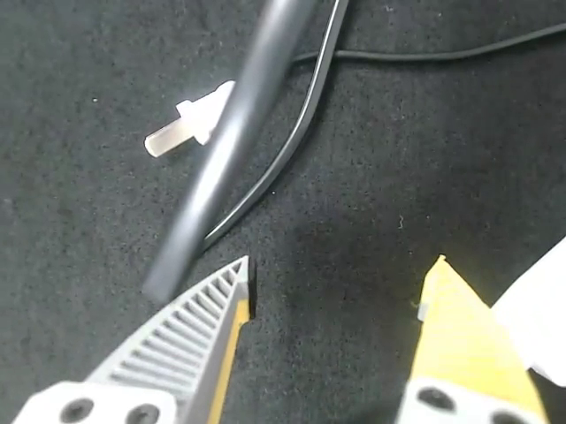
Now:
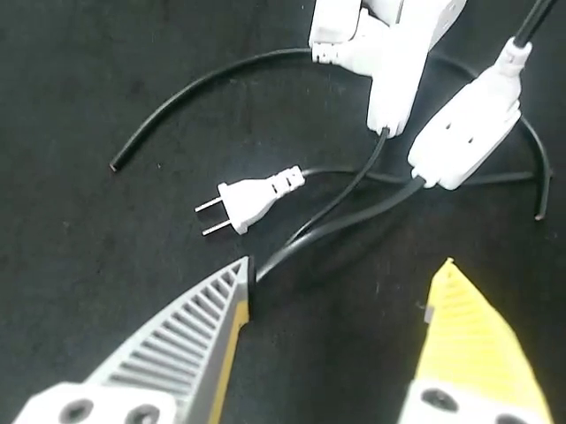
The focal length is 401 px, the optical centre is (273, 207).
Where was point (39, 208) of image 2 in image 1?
out of view
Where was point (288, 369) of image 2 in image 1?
[303, 329]
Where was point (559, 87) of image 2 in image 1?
out of view
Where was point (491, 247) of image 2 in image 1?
[548, 146]
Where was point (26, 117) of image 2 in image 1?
out of view
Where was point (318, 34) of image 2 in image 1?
out of view
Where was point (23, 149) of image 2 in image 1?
out of view
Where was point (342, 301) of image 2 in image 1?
[358, 245]
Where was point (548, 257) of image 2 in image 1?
out of view
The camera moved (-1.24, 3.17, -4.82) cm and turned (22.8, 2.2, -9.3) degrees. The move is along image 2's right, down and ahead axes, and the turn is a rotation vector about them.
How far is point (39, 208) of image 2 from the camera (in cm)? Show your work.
Same point in image 1: out of view, so can't triangulate
Estimated depth ≈ 19.4 cm
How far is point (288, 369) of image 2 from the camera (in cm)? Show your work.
Same point in image 1: (303, 329)
Lens distortion: small
Corrected for the turn = (303, 329) rotated by (-22.8, -2.2, 9.3) degrees = (253, 542)
Disparity in y = 542 - 369 = 173 px
Pixels from centre = 542 - 207 = 335 px
Depth = (focal length * move down - pixels from centre * move ahead) / disparity = (401 * 3.17 - 335 * (-4.82)) / 173 = (1271.17 - (-1614.7)) / 173 = 2885.87 / 173 = 16.7 cm
